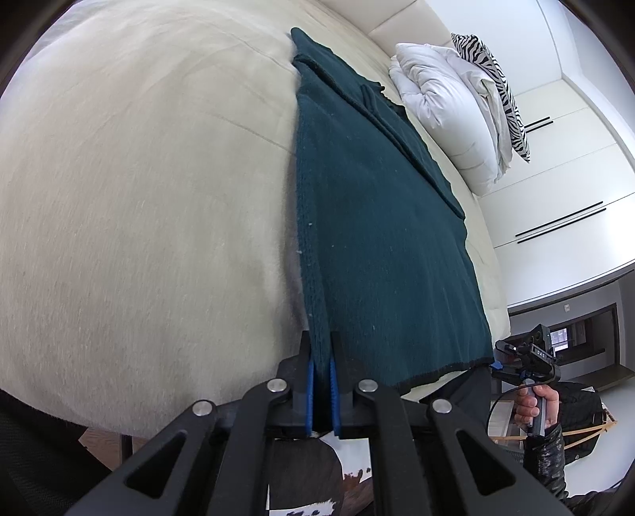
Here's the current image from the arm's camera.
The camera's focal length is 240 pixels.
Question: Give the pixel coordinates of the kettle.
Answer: I don't see a kettle.

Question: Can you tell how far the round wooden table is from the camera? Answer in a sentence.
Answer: I can't see the round wooden table here.

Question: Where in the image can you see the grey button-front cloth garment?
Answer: I can't tell, because I don't see any grey button-front cloth garment.

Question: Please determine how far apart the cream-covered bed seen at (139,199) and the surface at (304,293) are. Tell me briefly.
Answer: Roughly 0.084 meters.

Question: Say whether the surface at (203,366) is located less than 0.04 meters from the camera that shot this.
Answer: no

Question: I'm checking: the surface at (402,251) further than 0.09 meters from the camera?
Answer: yes

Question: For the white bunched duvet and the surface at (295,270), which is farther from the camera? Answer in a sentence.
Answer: I'd go with the white bunched duvet.

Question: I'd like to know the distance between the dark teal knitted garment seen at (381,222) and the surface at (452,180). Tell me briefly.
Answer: Estimated: 0.554 meters.

